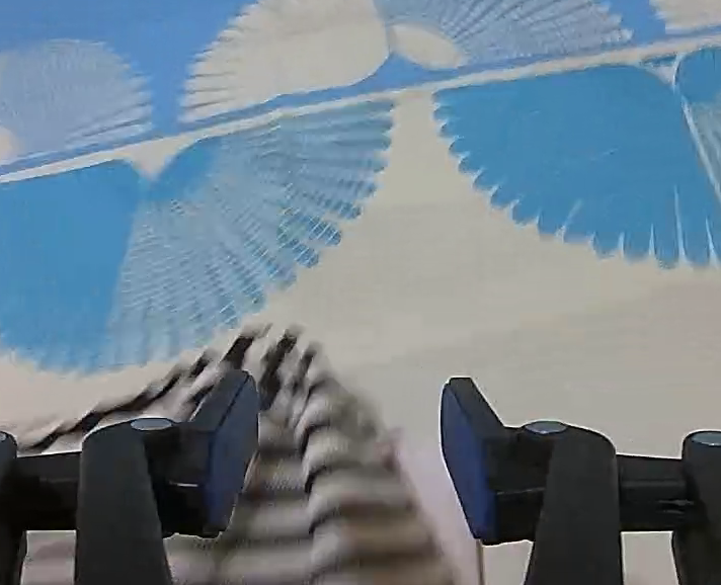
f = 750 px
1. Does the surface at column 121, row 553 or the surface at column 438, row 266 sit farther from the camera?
the surface at column 438, row 266
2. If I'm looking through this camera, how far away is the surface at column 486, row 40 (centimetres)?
~43.5 centimetres
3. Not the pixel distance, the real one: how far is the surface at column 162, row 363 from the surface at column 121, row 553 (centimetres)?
~28.7 centimetres
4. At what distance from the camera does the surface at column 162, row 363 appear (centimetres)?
~34.7 centimetres
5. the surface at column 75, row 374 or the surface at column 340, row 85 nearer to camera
the surface at column 75, row 374
